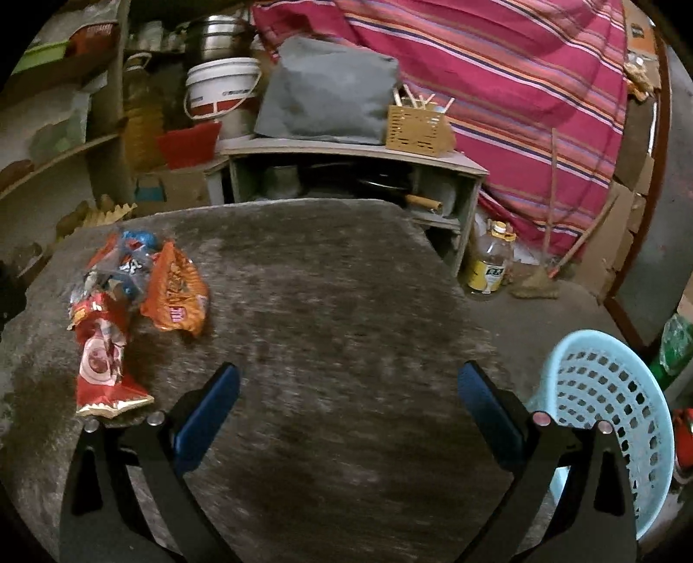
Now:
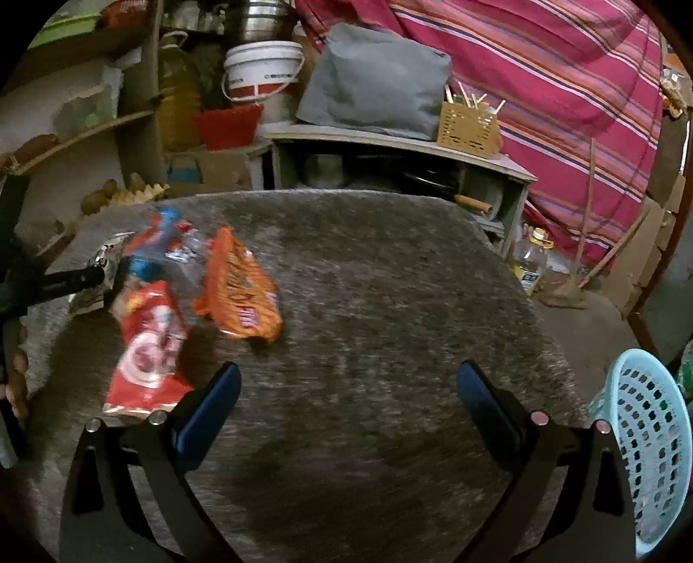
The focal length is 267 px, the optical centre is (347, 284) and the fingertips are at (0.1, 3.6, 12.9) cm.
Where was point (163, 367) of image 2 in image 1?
[114, 368]
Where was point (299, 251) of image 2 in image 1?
[233, 259]
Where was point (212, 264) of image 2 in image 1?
[155, 274]
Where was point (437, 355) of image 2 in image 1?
[341, 343]
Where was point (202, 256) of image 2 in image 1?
[146, 267]
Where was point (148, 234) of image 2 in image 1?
[105, 251]
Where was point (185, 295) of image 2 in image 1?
[135, 301]
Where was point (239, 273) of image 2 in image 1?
[179, 281]
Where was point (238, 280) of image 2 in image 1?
[178, 286]
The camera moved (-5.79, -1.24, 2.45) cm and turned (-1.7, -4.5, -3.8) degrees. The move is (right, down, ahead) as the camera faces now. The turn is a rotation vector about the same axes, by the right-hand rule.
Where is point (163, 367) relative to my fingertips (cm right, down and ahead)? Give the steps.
Same point in image 1: (114, 368)
Lens distortion: too large to triangulate
Depth by eye ~ 12.0 cm
Right of the camera ~ -10.5 cm
Down from the camera ~ 4.7 cm
From the fingertips = (right, down, depth) - fingertips = (-10.5, 4.7, 12.0) - (0.1, 3.6, 12.9) = (-10.6, 1.1, -0.9) cm
Is that point where the fingertips would close? no
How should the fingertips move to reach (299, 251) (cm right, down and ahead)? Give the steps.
Same point in image 1: (233, 259)
Lens distortion: too large to triangulate
Depth by eye ~ 28.0 cm
Right of the camera = (x - centre x) * depth / focal length = (299 - 347) * 28.0 / 267 = -5.0 cm
Down from the camera = (y - centre y) * depth / focal length = (251 - 284) * 28.0 / 267 = -3.5 cm
From the fingertips = (right, down, depth) - fingertips = (-5.0, -3.5, 28.0) - (0.1, 3.6, 12.9) = (-5.1, -7.1, 15.1) cm
Is that point where the fingertips would close? no
